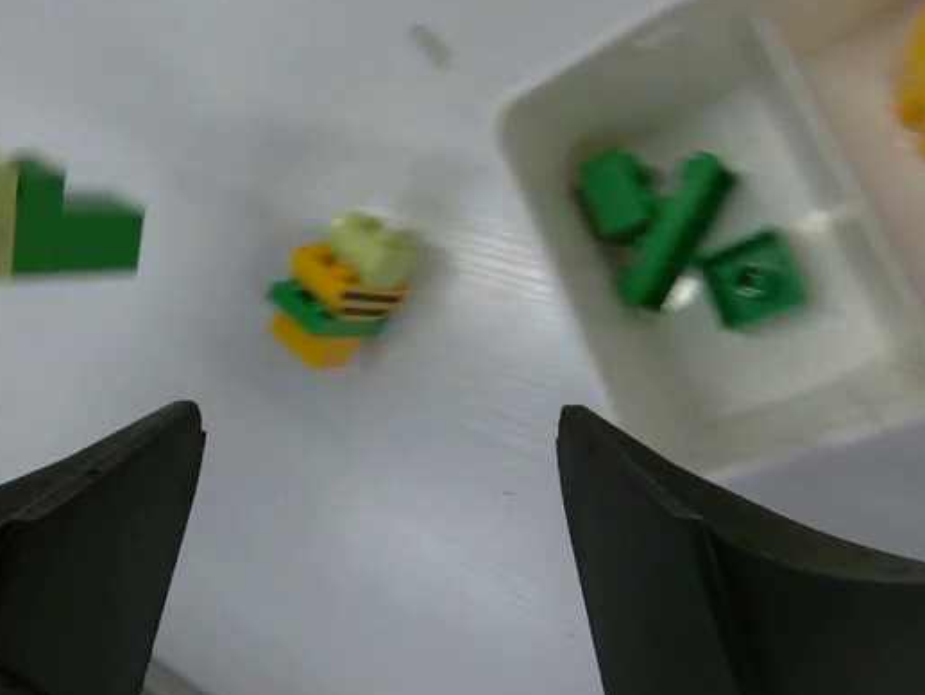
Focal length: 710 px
the green brick at 310,314 distance (gripper tips): 16.4 cm
